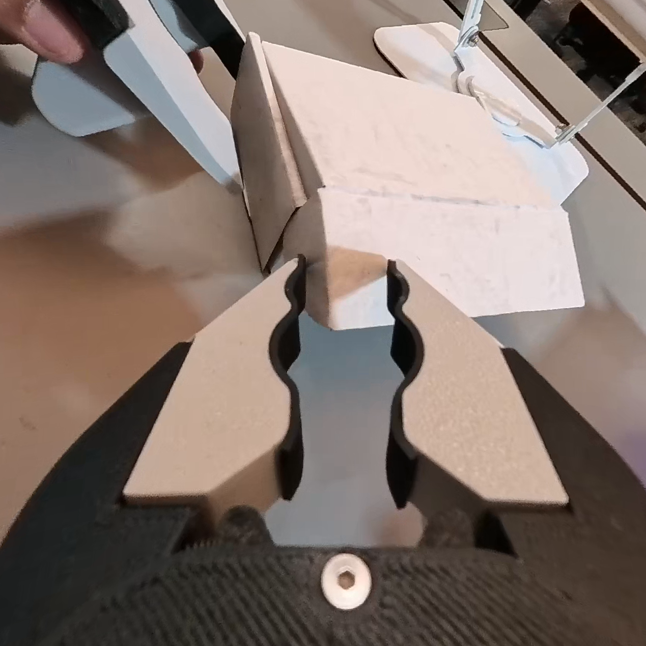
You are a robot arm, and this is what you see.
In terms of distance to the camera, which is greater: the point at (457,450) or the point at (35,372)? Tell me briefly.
The point at (35,372) is farther.
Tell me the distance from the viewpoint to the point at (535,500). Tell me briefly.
The depth is 0.063 m.
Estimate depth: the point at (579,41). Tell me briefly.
Roughly 1.796 m.
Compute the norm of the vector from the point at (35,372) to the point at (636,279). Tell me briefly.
It comes to 0.434 m.
